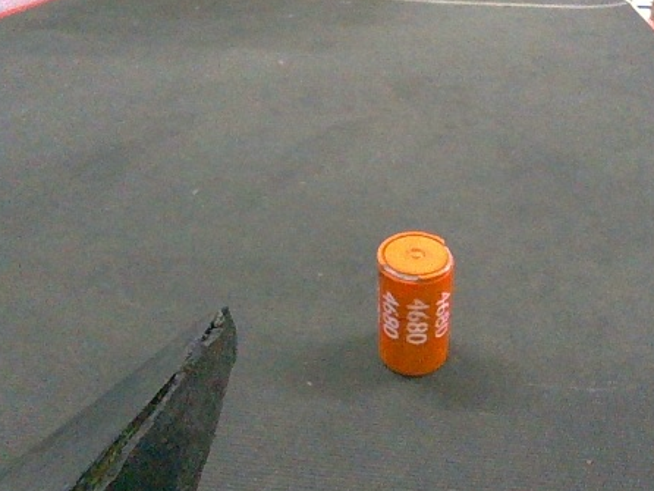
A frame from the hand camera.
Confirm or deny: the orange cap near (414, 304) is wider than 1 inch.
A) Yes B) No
A) Yes
